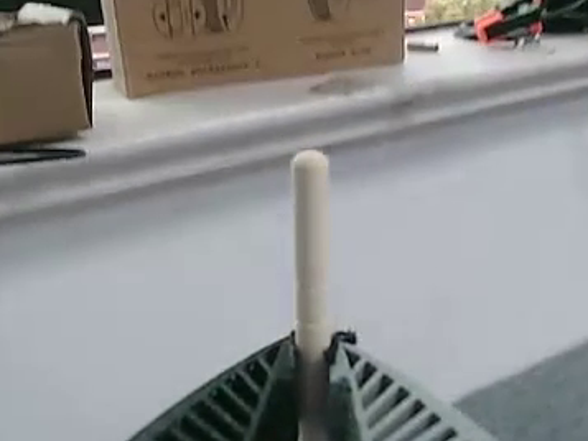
1. How much distance separates the camera from the point at (577, 408)? [centimeters] Digits only.
56.6
2. Are the camera and the point at (9, 430) separated by more than 57 cm? Reply YES or NO.
NO
3. How far back from the point at (99, 412) is the point at (554, 394) along the optical axis? [centimeters] Digits only.
16.1
4. Report the depth value at the point at (471, 193). [centimeters] Digits only.
54.5
5. Tell me if the point at (549, 436) is beyond 110 cm from the camera. Reply YES or NO.
NO
6. Tell me the distance from the viewpoint to the point at (481, 56). [centimeters] Digits only.
55.1
7. Roughly how far is the point at (471, 193) from the point at (99, 412) in the actual scene? [centimeters] Digits only.
29.9
